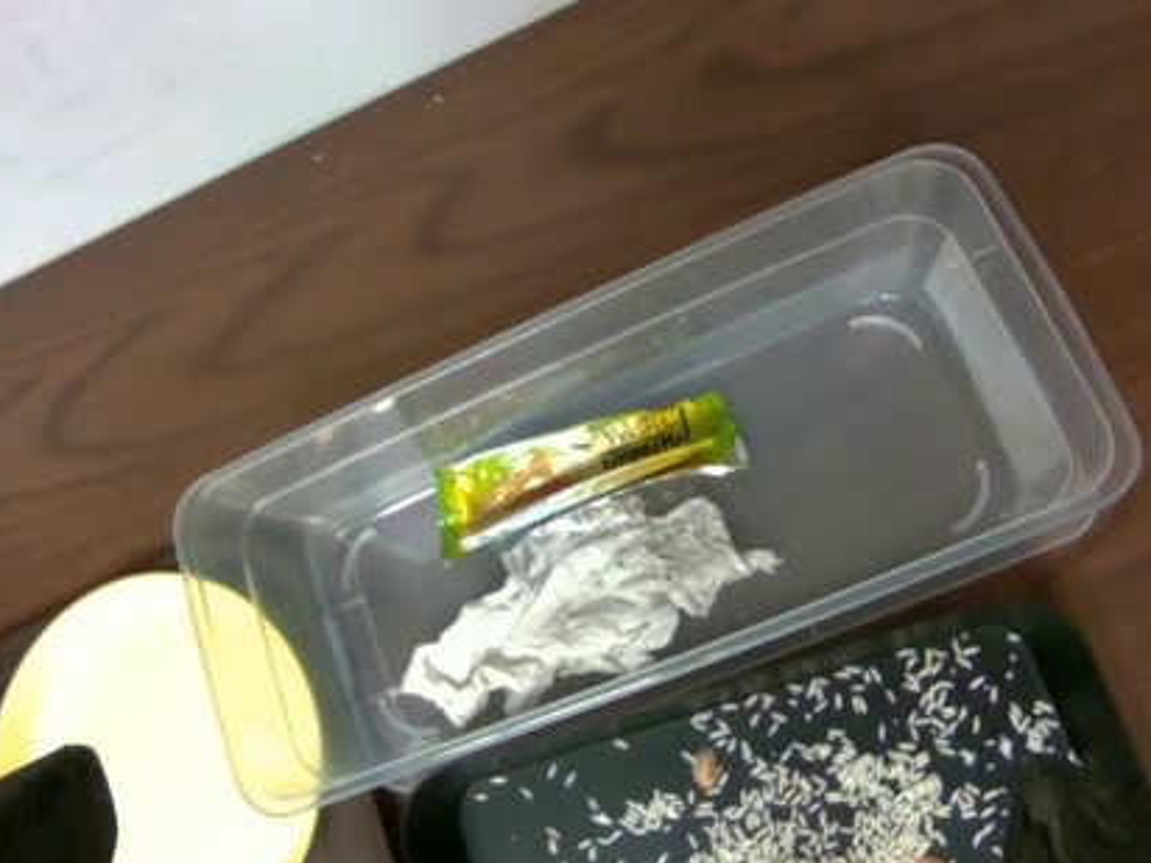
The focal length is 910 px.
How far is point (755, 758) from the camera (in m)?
0.37
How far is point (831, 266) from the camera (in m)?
0.36
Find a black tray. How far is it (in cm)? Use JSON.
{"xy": [1043, 652], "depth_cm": 35.0}
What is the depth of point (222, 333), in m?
0.49
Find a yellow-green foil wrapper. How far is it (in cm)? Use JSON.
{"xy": [529, 478], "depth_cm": 39.8}
